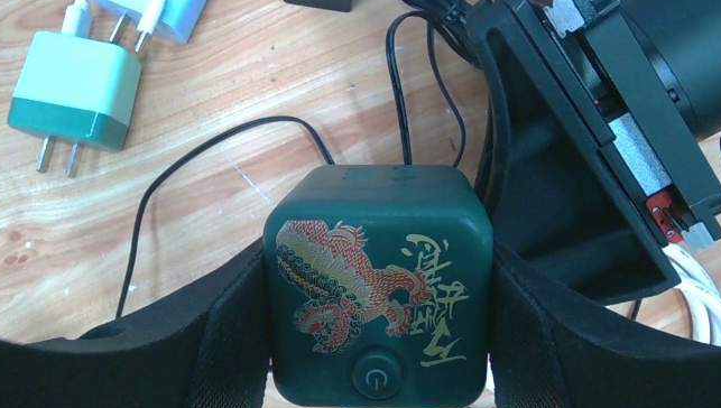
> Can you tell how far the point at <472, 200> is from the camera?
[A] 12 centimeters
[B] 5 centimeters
A
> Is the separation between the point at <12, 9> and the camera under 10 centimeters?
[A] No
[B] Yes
A
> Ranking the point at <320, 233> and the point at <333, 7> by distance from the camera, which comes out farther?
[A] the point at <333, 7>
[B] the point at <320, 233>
A
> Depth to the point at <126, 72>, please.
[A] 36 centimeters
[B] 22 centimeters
B
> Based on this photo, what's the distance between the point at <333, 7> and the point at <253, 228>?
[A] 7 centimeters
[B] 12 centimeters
B
